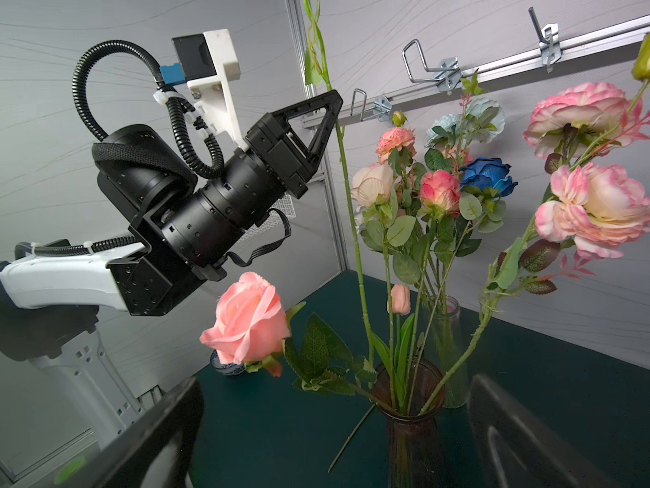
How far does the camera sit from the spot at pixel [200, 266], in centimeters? The estimated depth of the spot at pixel [200, 266] from the camera is 27.7cm.
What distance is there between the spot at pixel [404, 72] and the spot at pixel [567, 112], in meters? A string stretched from the spot at pixel [404, 72] to the spot at pixel [567, 112] would measure 0.600m.
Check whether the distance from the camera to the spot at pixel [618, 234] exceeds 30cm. No
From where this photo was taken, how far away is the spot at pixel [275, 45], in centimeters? The spot at pixel [275, 45] lies at roughly 94.0cm from the camera.
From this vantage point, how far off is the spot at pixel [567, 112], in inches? The depth of the spot at pixel [567, 112] is 8.7in.
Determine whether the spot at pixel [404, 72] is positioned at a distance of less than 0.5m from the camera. No
